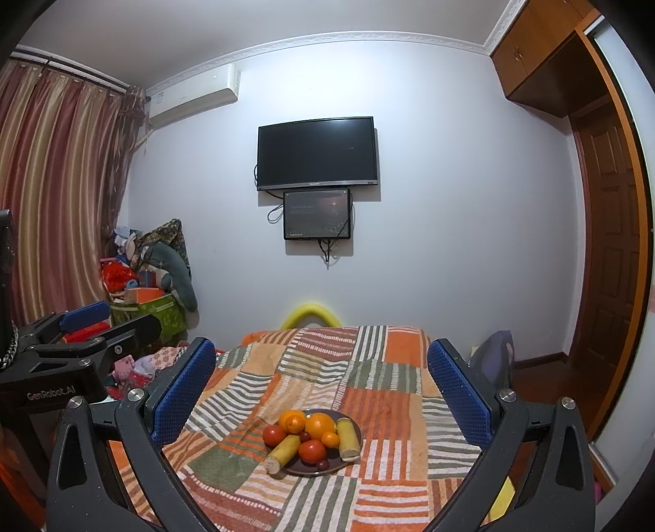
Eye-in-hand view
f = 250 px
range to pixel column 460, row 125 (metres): 1.26
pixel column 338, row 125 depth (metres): 1.33
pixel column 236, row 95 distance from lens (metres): 1.44
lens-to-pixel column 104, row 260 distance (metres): 1.44
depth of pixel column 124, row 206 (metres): 1.71
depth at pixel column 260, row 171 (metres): 1.45
